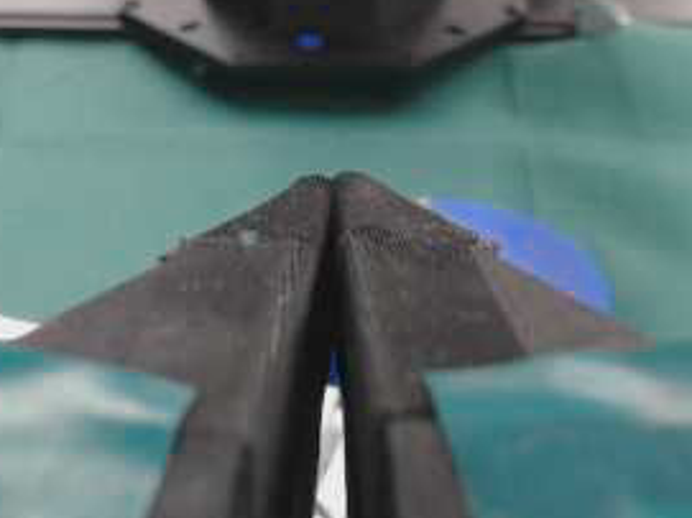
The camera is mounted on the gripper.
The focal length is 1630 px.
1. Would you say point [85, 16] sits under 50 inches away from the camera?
Yes
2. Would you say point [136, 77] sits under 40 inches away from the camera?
Yes
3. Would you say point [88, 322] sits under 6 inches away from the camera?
Yes
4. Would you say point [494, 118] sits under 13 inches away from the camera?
No
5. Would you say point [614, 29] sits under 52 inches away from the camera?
Yes
